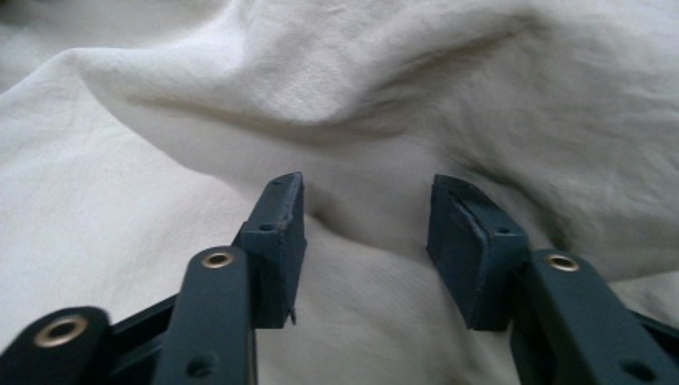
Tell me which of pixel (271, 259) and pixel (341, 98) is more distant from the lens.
Pixel (341, 98).
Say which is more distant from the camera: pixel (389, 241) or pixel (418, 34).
Pixel (389, 241).
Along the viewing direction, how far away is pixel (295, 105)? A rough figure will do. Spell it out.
One hundred eight millimetres.
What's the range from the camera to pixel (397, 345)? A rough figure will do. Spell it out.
Ninety-seven millimetres.
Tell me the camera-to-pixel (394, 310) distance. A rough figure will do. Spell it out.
Ninety-eight millimetres.
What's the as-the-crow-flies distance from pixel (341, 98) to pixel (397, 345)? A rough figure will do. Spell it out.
Seventy-one millimetres.
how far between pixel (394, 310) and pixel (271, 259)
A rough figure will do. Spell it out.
Forty-one millimetres.
